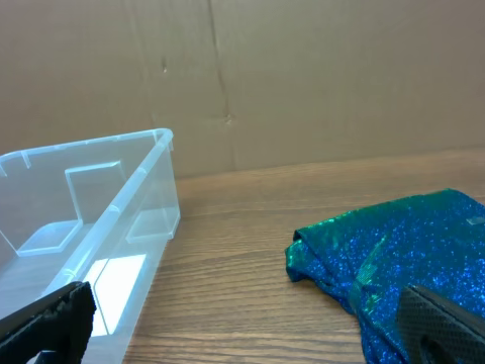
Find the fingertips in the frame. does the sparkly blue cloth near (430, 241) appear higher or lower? higher
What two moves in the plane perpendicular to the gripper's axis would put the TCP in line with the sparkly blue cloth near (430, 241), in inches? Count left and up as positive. [-7.1, -4.5]
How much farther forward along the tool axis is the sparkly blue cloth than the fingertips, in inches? 7.6
